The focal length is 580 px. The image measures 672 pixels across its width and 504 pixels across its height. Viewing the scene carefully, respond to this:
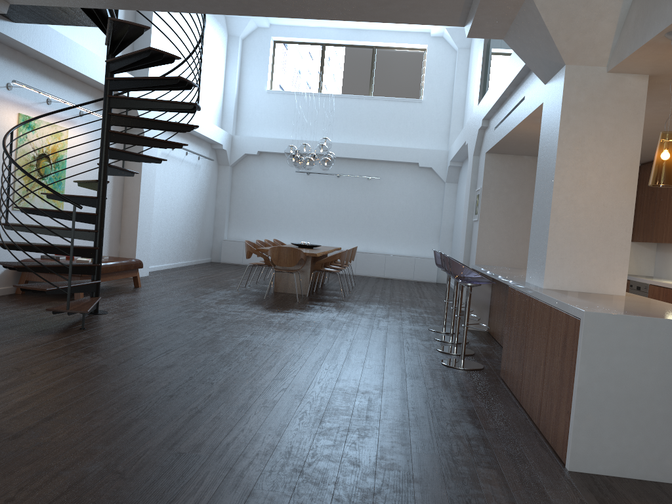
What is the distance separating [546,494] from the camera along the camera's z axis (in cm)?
279

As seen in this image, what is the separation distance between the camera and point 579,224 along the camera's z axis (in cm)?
437

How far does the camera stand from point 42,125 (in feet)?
25.2

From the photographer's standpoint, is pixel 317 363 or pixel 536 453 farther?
pixel 317 363

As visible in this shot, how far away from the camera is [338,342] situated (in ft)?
19.8

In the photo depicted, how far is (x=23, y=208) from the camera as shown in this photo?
6534mm

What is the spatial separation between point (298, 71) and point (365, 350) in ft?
37.8

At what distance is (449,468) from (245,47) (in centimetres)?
1431

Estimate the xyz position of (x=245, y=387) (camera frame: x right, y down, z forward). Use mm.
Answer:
(-645, 962, 4130)

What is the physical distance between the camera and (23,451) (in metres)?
2.77

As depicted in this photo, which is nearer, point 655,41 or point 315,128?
point 655,41

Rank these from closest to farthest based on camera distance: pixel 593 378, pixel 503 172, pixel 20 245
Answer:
pixel 593 378 < pixel 20 245 < pixel 503 172

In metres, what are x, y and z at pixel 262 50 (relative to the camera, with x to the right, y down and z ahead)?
(-1.95, -5.32, 15.35)

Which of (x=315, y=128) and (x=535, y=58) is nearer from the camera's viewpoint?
(x=535, y=58)

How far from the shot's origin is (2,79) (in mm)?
6858

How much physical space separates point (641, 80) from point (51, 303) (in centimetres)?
648

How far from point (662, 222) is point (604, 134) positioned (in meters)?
4.10

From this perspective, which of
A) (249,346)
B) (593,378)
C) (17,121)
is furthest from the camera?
(17,121)

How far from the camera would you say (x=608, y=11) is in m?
4.01

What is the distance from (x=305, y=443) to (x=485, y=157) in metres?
6.63

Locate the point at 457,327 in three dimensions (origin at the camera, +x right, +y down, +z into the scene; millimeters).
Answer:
(1261, 783, 6063)

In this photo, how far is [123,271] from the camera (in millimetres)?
8524

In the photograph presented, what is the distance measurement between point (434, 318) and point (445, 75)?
8.62 meters
